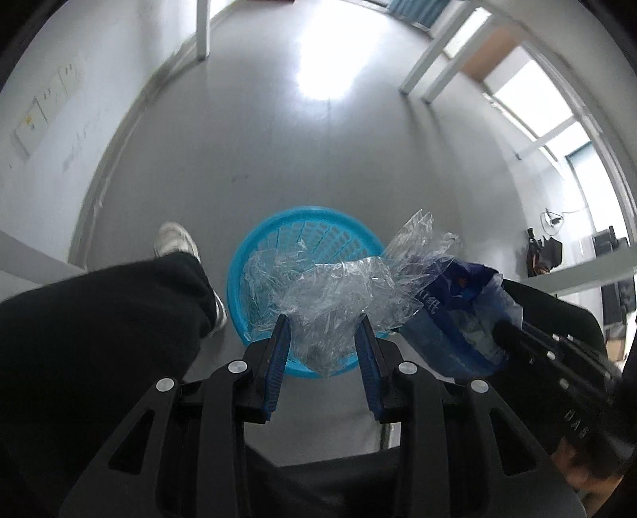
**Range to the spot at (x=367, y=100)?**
86.8 centimetres.

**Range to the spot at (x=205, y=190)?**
58.6 centimetres.

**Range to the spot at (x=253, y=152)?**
65.5 centimetres.

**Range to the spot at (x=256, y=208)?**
61.6 centimetres.

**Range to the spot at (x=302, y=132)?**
72.2 centimetres.

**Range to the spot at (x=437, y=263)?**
14.3 centimetres.

